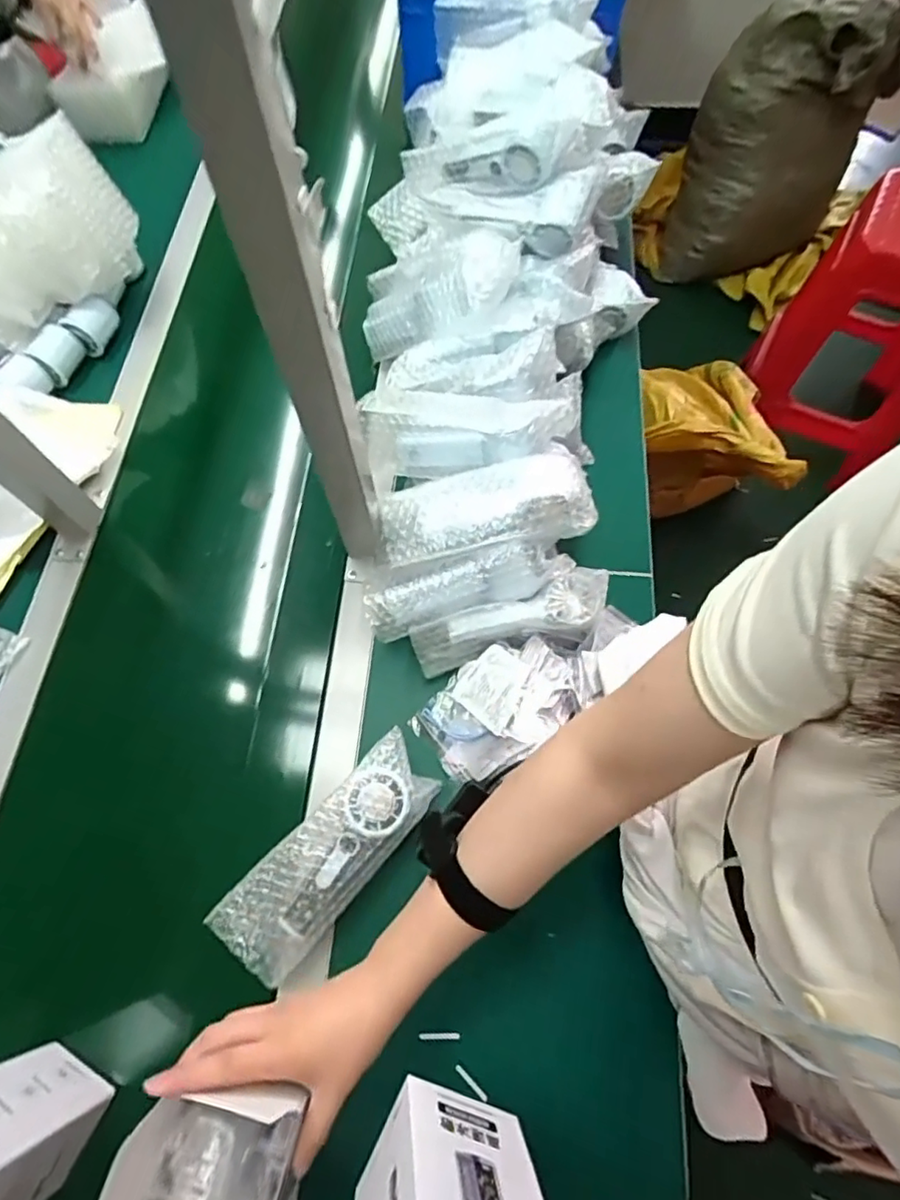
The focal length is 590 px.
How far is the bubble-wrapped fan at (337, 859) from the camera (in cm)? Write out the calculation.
Endpoints: (439, 780), (247, 972)
True size ≈ 23.4 cm
Size in the image = sqrt((439 - 247)^2 + (972 - 780)^2) = 272 px
Distance from the camera = focal length * true size / size in the image = 590 * 23.4 / 272 = 50.8 cm
